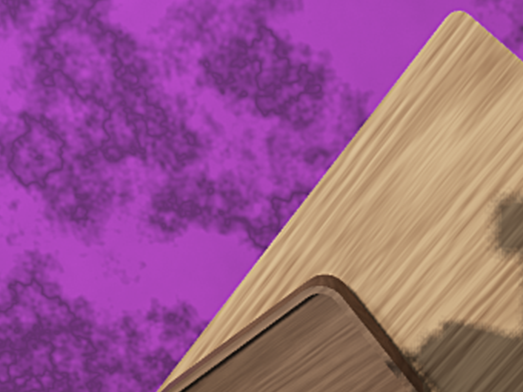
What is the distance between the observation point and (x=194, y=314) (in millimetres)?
354

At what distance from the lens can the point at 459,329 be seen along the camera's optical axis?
312 millimetres

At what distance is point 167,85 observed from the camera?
342 mm

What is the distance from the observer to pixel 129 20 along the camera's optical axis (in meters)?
0.343

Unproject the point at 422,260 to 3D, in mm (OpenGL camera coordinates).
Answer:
(102, -41, -314)

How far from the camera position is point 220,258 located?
34.6cm

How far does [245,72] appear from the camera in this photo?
0.330 metres

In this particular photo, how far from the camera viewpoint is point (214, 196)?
1.122 feet

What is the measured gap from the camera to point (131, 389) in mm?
370

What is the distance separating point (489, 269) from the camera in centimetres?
30.4
